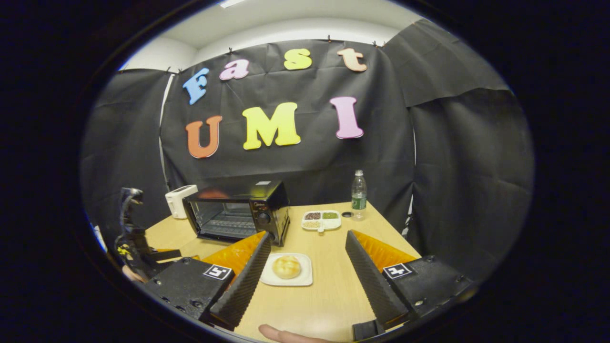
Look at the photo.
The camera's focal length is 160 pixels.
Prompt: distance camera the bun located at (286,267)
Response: 28.6cm

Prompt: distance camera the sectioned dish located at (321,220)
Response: 59.7cm

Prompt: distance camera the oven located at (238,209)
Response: 63.1cm

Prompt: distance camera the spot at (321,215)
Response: 64.3cm

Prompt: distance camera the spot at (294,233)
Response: 53.3cm

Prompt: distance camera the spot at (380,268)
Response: 7.4cm

